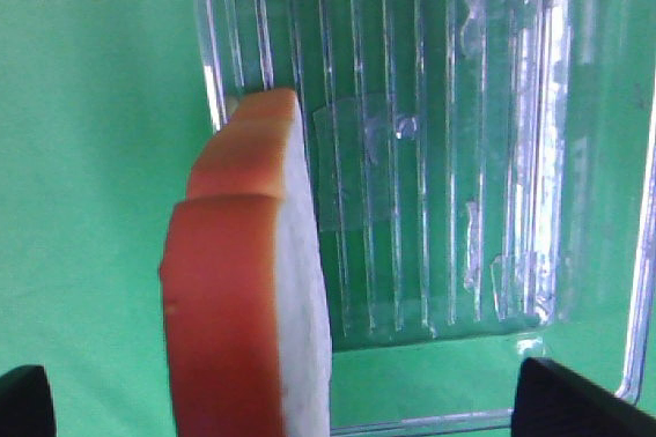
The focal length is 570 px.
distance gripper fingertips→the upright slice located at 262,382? about 1.1 inches
